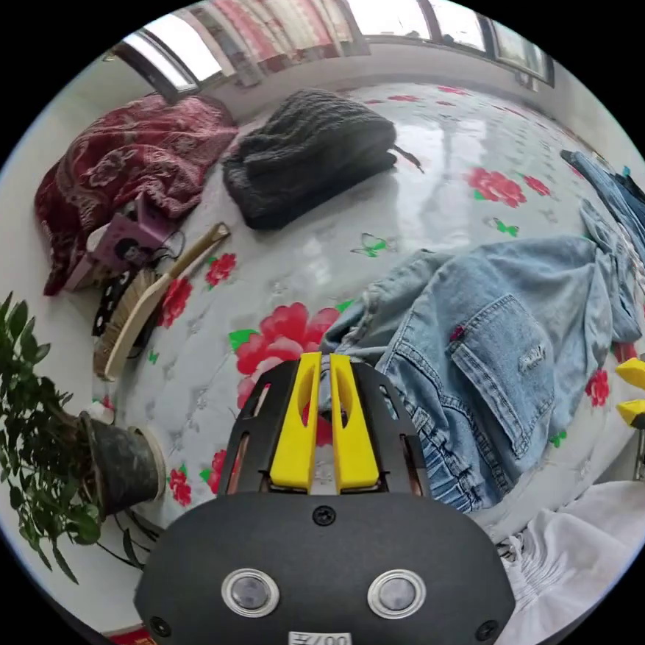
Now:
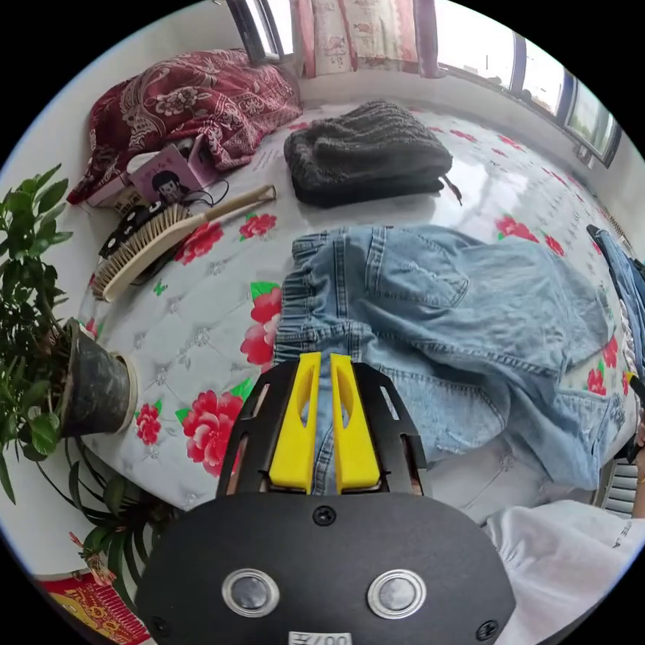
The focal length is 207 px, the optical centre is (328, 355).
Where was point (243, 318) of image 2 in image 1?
[231, 373]
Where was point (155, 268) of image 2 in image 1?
[144, 337]
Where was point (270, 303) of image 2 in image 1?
[252, 351]
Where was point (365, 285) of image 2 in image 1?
moved
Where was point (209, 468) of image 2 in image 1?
hidden
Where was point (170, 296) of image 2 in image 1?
[163, 364]
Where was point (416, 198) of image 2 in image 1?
[372, 182]
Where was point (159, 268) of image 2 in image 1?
[147, 336]
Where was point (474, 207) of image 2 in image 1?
[439, 170]
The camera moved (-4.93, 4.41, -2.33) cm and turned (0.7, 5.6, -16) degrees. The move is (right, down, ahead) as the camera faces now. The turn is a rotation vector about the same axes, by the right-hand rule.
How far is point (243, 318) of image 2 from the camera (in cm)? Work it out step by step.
Match in image 1: (231, 373)
Lens distortion: too large to triangulate
Depth by eye: about 31.9 cm
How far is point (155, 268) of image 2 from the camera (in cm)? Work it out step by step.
Match in image 1: (144, 337)
Lens distortion: too large to triangulate
Depth by eye: about 38.7 cm
